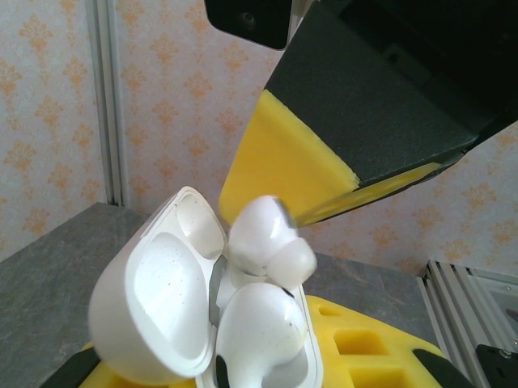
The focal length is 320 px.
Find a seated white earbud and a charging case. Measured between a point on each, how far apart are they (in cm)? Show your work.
Seated white earbud: pixel (263, 327), depth ~ 4.9 cm
Charging case: pixel (154, 331), depth ~ 4.2 cm
Gap across the image ~ 1.5 cm
Depth gap = 4.9 - 4.2 = 0.7 cm
Total distance = sqrt(gap across the image**2 + depth gap**2) = sqrt(1.5**2 + 0.7**2) = 1.7 cm
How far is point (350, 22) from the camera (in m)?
0.08
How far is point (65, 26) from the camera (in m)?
0.56
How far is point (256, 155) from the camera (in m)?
0.09
